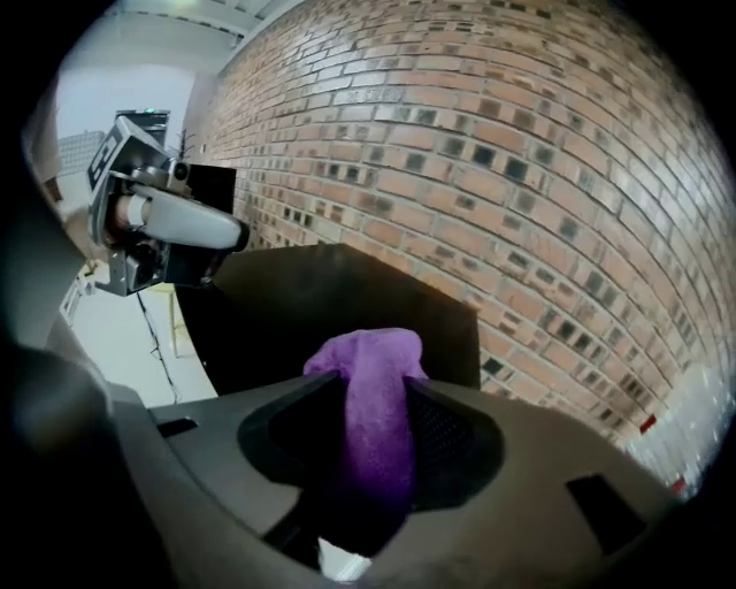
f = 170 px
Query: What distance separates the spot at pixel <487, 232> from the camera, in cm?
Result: Approximately 31.4cm.
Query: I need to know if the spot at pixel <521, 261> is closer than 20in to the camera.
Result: Yes.
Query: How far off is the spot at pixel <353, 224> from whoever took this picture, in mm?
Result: Approximately 475mm.
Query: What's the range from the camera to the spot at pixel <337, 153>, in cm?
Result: Approximately 43.2cm.
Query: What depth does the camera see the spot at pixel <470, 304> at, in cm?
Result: Approximately 37.1cm.
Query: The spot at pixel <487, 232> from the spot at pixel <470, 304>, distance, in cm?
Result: Approximately 16.4cm.
